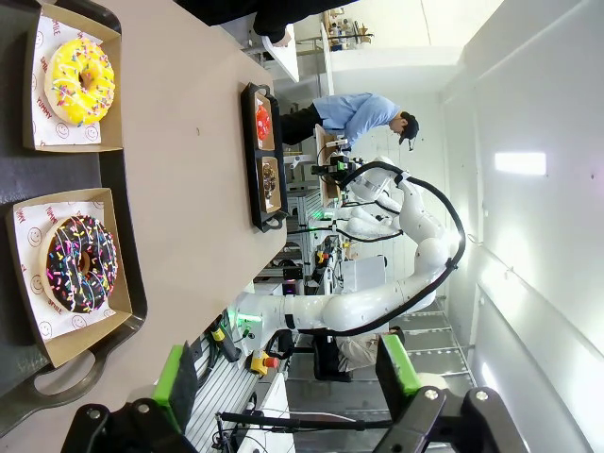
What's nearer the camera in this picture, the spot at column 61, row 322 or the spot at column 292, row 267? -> spot at column 61, row 322
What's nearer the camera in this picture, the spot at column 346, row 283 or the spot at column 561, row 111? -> spot at column 561, row 111
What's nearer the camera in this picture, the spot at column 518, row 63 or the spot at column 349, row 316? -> spot at column 349, row 316
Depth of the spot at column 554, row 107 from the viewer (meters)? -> 2.06
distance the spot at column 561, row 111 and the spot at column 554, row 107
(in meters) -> 0.10
